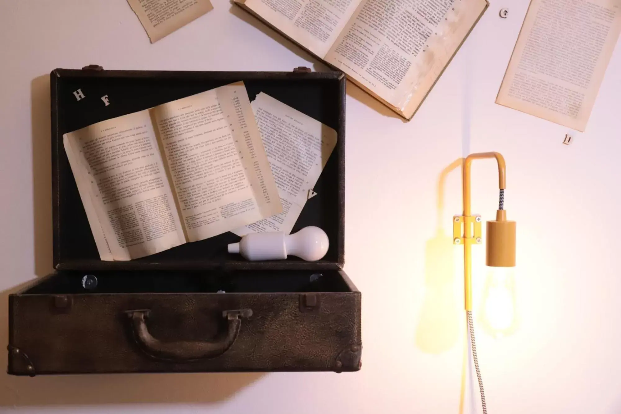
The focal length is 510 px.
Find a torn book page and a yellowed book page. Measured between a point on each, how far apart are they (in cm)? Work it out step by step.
Torn book page: pixel (290, 158), depth ≈ 74.8 cm
Yellowed book page: pixel (216, 161), depth ≈ 73.4 cm
Difference in the image plane ≈ 10.6 cm
Depth difference = 74.8 − 73.4 = 1.4 cm
Straight-line distance = √(difference in the image plane² + depth difference²) = √(10.6² + 1.4²) = 10.7 cm
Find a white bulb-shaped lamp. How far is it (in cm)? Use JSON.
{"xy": [283, 245], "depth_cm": 70.4}
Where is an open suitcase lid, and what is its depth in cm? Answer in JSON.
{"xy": [164, 90], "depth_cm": 72.7}
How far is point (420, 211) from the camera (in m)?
0.783
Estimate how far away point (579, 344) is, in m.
0.807
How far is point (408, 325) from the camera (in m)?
0.788
